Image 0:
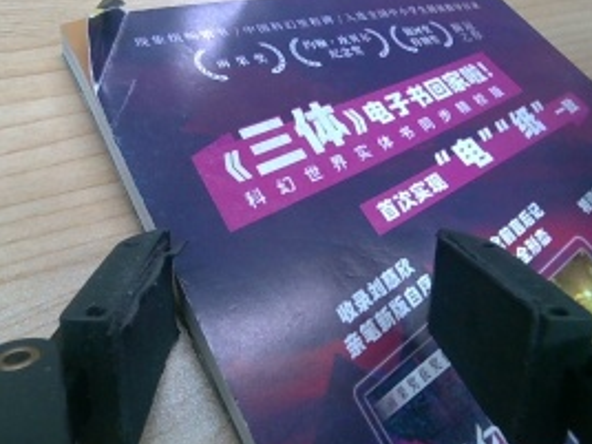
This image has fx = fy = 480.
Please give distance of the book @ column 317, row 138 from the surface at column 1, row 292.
About 8.9 centimetres
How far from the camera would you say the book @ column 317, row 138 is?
About 13.8 centimetres
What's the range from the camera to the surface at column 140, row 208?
About 11.1 centimetres
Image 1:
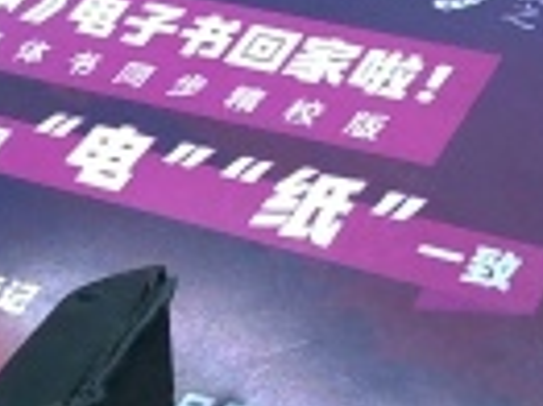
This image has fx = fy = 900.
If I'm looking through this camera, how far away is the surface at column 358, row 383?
About 10.6 centimetres
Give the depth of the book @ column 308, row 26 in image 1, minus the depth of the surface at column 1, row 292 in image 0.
4.4 centimetres
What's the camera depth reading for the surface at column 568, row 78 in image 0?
About 19.7 centimetres
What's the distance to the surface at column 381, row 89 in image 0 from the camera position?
About 15.9 centimetres
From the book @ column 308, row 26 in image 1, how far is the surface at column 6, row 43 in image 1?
About 5.0 centimetres
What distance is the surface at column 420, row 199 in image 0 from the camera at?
About 13.6 centimetres
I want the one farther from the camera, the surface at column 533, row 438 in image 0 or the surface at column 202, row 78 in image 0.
The surface at column 202, row 78 in image 0
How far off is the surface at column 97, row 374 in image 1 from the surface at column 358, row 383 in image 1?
About 4.2 centimetres
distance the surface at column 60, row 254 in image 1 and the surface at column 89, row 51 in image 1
About 3.9 centimetres
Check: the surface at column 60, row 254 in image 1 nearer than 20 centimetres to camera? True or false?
True
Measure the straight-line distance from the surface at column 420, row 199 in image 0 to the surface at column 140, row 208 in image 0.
About 7.6 centimetres
